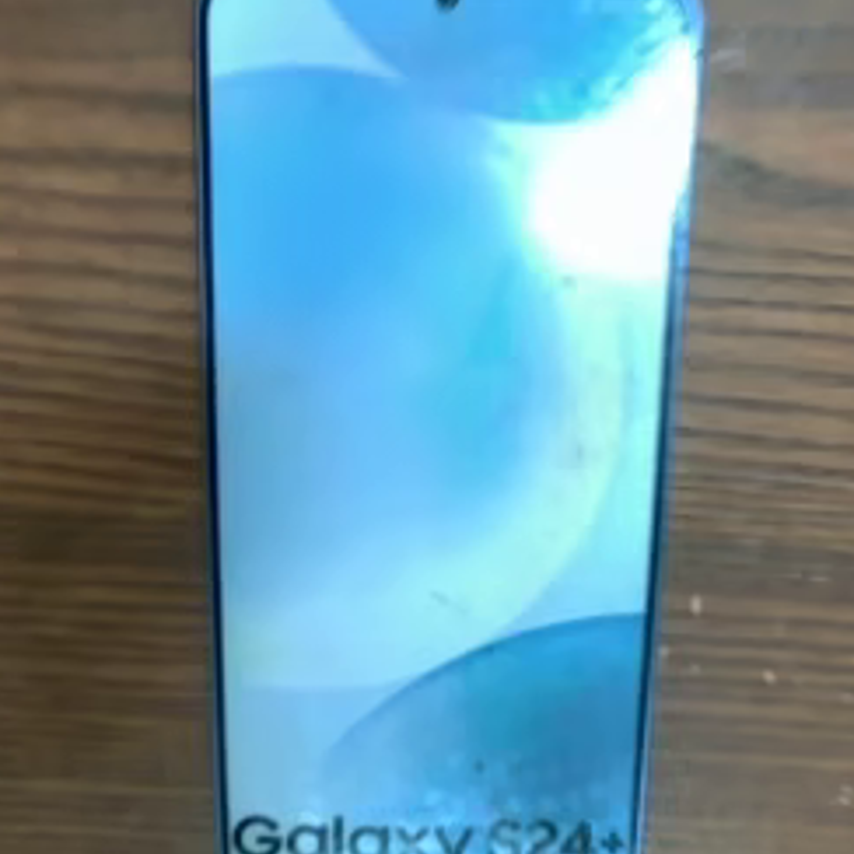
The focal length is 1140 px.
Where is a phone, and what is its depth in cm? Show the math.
Position in the image: (446, 99)
Endpoints: (211, 435), (663, 435)
Span in pixels = 663 - 211 = 452 px
Physical span ≈ 7.3 cm
Distance from the camera = focal length * physical span / span in pixels = 1140 * 7.3 / 452 = 18.4 cm
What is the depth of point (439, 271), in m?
0.18
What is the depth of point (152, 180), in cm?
18.1
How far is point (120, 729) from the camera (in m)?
0.20
